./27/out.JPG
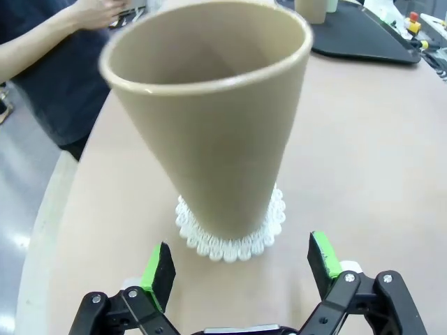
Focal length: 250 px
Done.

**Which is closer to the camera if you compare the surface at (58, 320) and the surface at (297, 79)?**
The surface at (297, 79) is nearer.

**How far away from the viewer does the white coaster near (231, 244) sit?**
20.7 cm, roughly.

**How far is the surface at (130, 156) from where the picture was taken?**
About 27.6 cm.

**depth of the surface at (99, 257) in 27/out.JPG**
Roughly 21.1 cm.

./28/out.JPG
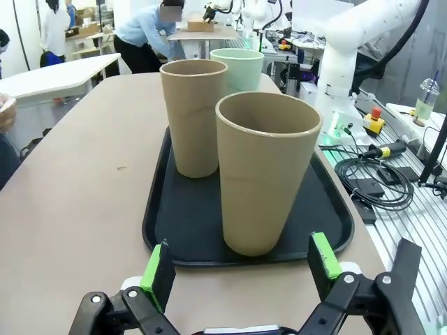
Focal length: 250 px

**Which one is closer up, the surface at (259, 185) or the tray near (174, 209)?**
Should be the surface at (259, 185).

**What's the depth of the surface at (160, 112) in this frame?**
Depth: 56.2 cm.

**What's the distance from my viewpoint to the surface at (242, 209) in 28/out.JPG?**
Somewhere near 22.0 cm.

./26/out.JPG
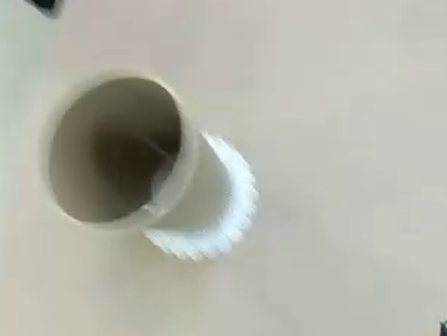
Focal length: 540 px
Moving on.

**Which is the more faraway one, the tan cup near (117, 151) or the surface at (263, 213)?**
It would be the surface at (263, 213).

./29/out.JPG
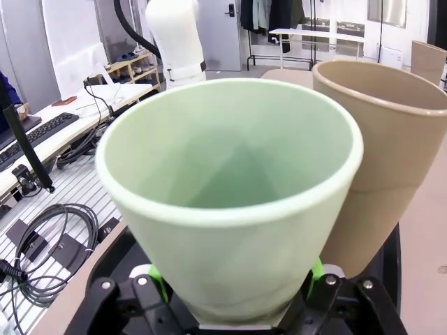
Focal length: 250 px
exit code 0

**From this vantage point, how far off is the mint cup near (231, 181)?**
Maybe 12.8 cm.

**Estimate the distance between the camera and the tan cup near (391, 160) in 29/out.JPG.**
I'd say 9.8 cm.

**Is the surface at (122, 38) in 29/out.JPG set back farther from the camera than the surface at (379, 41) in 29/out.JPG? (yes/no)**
yes

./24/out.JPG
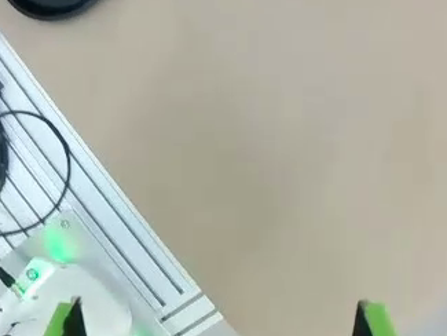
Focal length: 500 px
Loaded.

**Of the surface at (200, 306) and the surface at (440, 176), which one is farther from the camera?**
I think the surface at (200, 306).

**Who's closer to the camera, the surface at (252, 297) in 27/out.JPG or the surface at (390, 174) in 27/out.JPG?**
The closer one is the surface at (252, 297) in 27/out.JPG.

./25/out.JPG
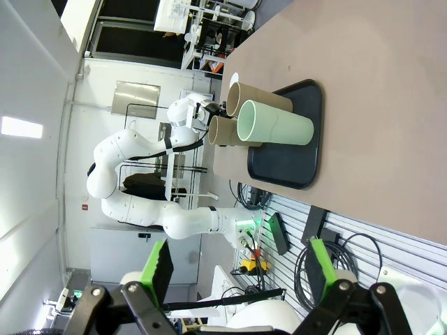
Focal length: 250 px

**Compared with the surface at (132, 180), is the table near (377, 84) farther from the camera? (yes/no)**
no

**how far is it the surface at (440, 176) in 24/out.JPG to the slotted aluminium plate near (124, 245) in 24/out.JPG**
That's roughly 38.0 cm.

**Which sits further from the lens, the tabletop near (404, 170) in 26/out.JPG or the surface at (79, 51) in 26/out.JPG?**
The surface at (79, 51) in 26/out.JPG lies farther out.

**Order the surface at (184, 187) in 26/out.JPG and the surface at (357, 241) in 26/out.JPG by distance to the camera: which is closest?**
That's the surface at (184, 187) in 26/out.JPG.

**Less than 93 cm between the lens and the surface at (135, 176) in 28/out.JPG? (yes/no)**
yes

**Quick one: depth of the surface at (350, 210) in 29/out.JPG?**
Looks like 13.0 cm.

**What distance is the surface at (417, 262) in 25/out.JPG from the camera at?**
It's about 38.1 cm away.

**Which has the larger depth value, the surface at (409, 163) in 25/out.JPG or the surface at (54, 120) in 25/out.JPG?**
Looks like the surface at (54, 120) in 25/out.JPG.

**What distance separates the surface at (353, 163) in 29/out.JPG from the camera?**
About 5.9 cm.

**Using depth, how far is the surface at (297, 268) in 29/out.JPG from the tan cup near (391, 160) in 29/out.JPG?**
Best guess: 7.0 cm.

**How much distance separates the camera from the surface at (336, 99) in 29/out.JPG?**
It's about 10.2 cm away.

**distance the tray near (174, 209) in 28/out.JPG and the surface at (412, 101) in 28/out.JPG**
~351.5 cm

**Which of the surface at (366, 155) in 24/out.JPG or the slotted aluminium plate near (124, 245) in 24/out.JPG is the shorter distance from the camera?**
It looks like the surface at (366, 155) in 24/out.JPG is nearer.

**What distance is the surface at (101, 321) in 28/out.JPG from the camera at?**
7.6 cm or so.

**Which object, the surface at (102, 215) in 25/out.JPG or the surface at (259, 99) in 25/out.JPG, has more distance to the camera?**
the surface at (102, 215) in 25/out.JPG

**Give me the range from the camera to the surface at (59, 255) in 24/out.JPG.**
60.5 cm or so.

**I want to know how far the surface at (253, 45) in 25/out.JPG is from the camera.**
That's 87.4 cm.

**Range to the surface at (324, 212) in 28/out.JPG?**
Close to 32.3 cm.

